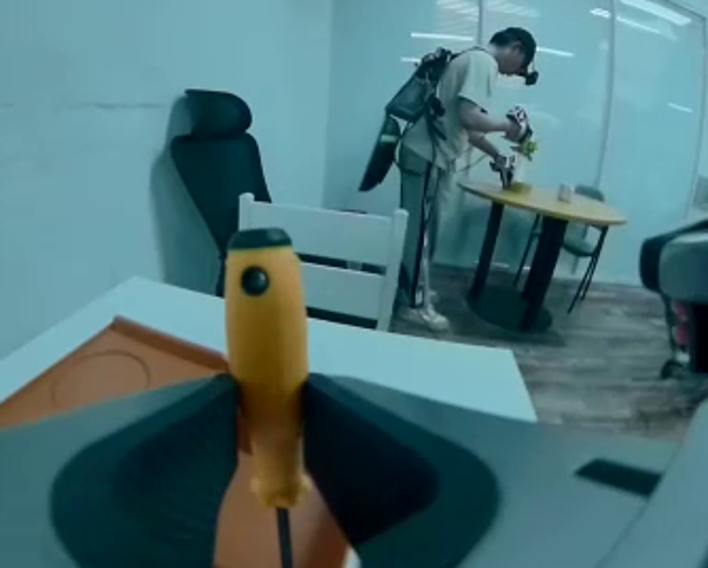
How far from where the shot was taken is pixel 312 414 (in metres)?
0.10

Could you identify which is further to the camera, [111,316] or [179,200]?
[179,200]

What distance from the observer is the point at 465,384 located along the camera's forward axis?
0.39 m

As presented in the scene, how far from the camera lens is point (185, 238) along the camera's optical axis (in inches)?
40.56

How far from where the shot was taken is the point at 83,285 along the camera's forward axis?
23.62 inches

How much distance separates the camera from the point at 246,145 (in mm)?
1158

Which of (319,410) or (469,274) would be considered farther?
(469,274)

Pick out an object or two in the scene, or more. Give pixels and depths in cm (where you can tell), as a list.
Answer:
- orange screwdriver (261, 325): 9.9 cm
- white chair (333, 249): 68.2 cm
- person (461, 134): 139.1 cm
- glass wall (592, 79)
- black swivel chair (213, 157): 94.2 cm
- round table (547, 210): 143.7 cm

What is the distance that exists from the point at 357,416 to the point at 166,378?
8.48 inches

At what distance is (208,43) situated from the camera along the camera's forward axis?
34.67 inches

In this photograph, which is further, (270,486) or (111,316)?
(111,316)

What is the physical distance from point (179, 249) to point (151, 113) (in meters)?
0.48

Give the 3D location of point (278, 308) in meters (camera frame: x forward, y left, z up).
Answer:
(0.100, 0.023, -0.008)

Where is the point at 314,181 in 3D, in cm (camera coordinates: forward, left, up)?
(233.1, 28.0, 77.6)

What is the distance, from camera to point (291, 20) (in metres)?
1.68

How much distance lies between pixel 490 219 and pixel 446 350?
5.911 ft

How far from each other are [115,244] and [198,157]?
0.38 m

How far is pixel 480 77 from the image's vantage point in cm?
123.7
